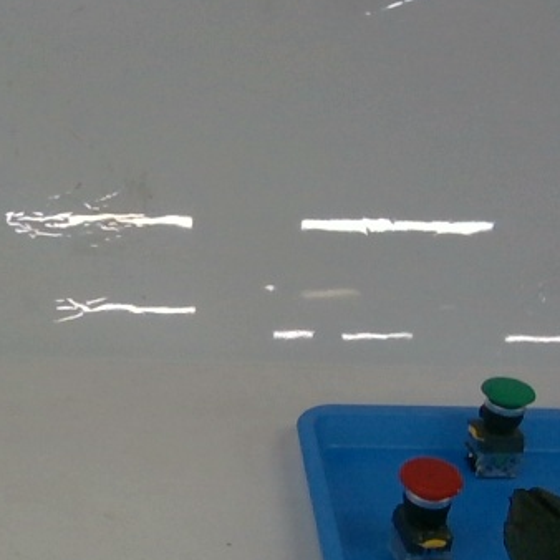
**Identify whichever of the green button located at column 506, row 393 and the red button located at column 428, row 477 lies farther from the camera.**
the green button

**Would you say the red button located at column 428, row 477 is wider than 2.6 inches?**
no

